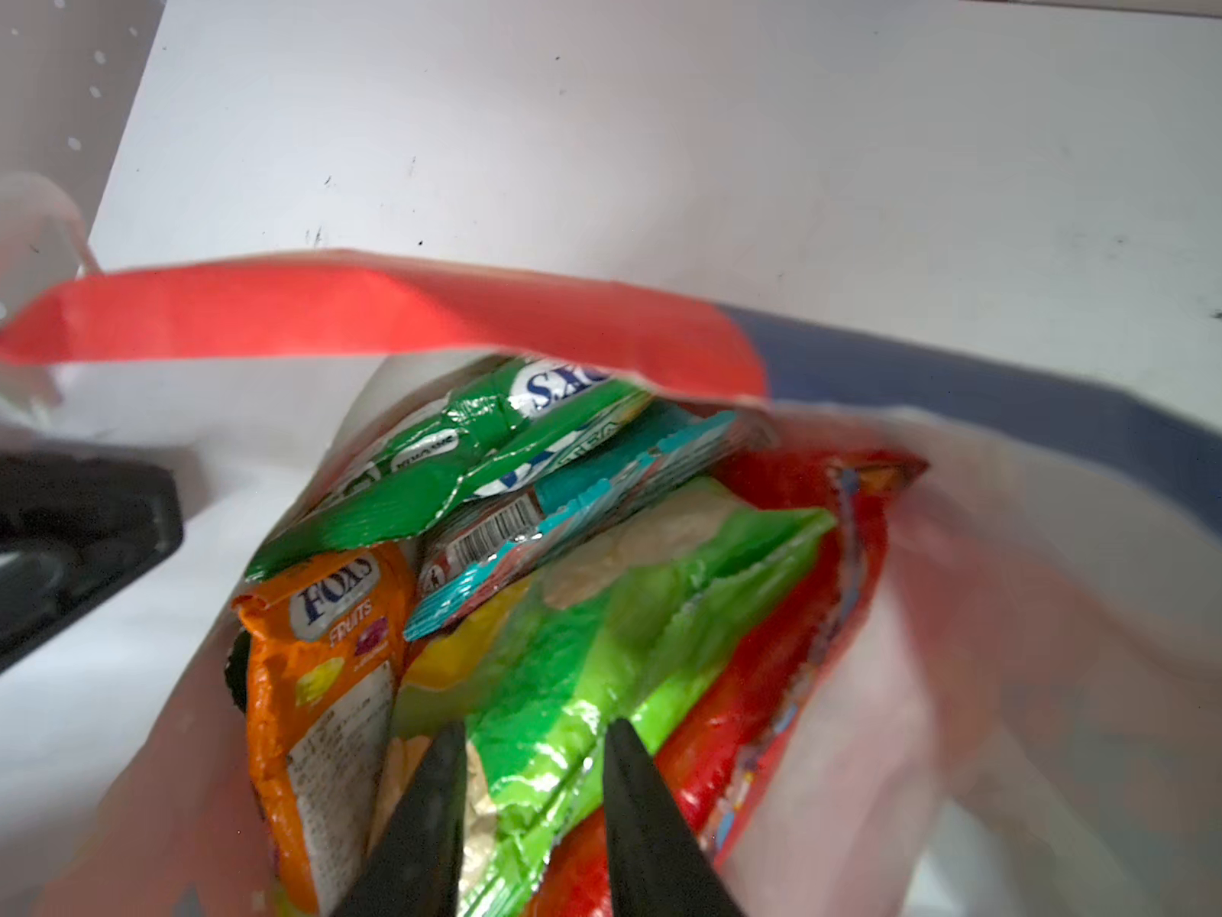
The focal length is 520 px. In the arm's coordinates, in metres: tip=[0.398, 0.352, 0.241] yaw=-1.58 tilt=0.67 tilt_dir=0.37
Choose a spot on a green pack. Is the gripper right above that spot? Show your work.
Green pack: at (438, 468)
Where the gripper would land: (567, 691)
Gap right in the picture ~ -0.039 m
Gap up in the picture ~ 0.053 m
Picture right, in the arm's axes = (cos(yaw), sin(yaw)) = (cos(-1.58), sin(-1.58)) = (-0.009, -1.000)
Picture up, in the arm's axes = (-sin(yaw), cos(yaw)) = (1.000, -0.009)
Move = gap right * picture right + gap up * picture up = -0.039 * (-0.009, -1.000) + 0.053 * (1.000, -0.009) = (0.053, 0.039) m
Goal = tip + move = (0.398, 0.352) + (0.053, 0.039) = (0.451, 0.391) m
Length of the move = sqrt(0.053**2 + 0.039**2) = 0.066 m
Lined up (within 0.02 m)? 0.066 >= 0.02, so no
